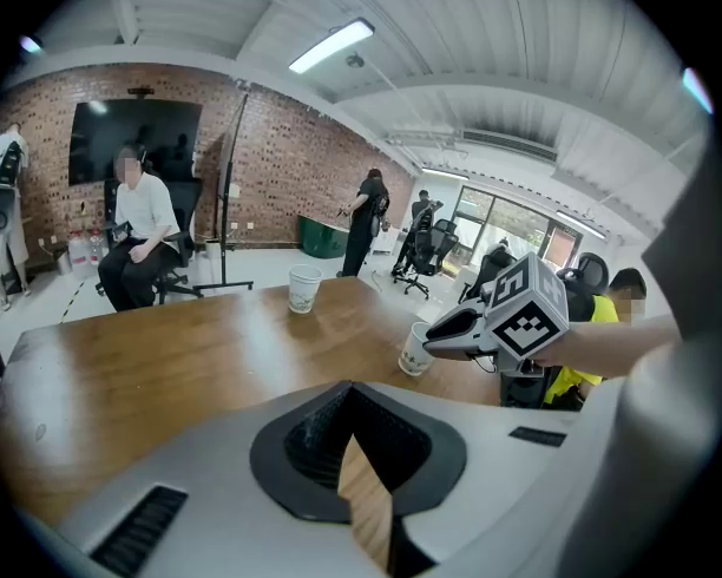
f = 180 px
depth to the spot at pixel x=446, y=349 = 0.22 m.
extra camera distance the spot at pixel x=506, y=186 compared to the spot at pixel x=199, y=287 = 2.23 m.
3D distance between the spot at pixel x=490, y=165 and the spot at pixel x=381, y=337 = 4.87 m.
which nearer the spot at pixel x=490, y=165 or the spot at pixel x=381, y=337 = The spot at pixel x=381, y=337.
further back: the spot at pixel x=197, y=304 or the spot at pixel x=433, y=244 = The spot at pixel x=433, y=244.
the spot at pixel x=433, y=244 distance from the spot at pixel x=199, y=287 = 2.77 m.
straight-line distance the spot at pixel x=506, y=186 to the spot at pixel x=446, y=349 = 5.51 m.
